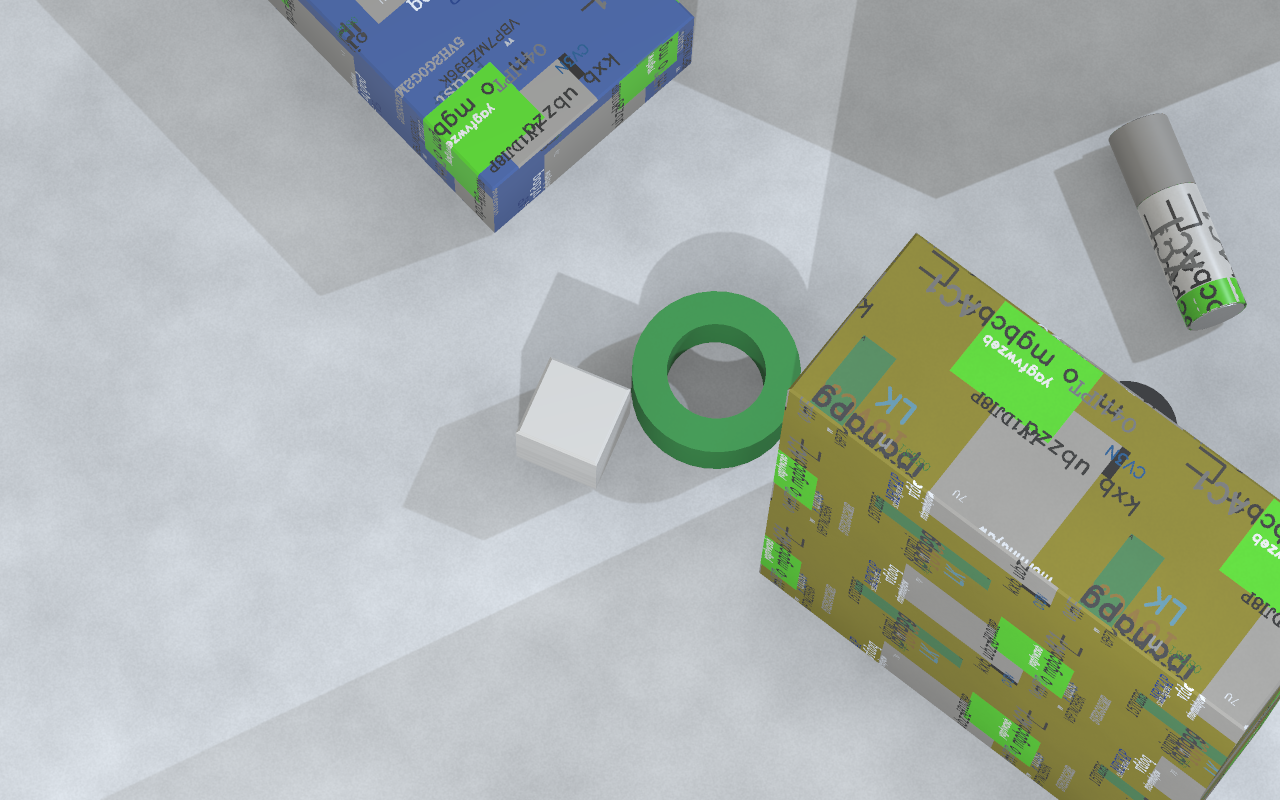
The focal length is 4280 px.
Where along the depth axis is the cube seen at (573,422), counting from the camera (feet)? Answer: 4.5 ft
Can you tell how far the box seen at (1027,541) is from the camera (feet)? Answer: 3.9 ft
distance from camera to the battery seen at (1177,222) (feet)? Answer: 4.6 ft
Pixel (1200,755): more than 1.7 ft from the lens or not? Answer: yes
